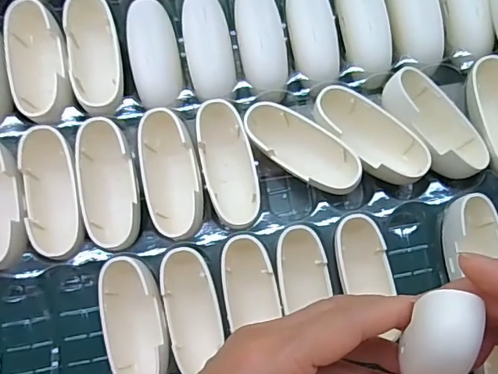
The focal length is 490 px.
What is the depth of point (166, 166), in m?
0.257
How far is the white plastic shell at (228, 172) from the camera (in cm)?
26.9
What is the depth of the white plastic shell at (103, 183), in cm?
26.2
